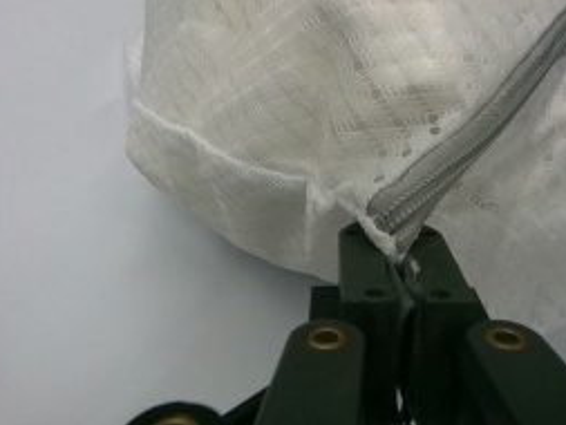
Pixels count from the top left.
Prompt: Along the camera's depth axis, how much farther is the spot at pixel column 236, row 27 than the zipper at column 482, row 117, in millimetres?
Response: 56mm

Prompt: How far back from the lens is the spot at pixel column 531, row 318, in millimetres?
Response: 127mm

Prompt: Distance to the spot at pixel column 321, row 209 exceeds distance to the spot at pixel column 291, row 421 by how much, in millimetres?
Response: 56mm

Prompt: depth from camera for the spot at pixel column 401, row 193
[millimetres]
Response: 94mm

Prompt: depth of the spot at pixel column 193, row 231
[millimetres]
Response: 218mm

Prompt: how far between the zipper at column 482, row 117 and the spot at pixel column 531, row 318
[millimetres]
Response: 67mm

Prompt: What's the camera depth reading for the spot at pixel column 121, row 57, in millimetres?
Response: 303mm

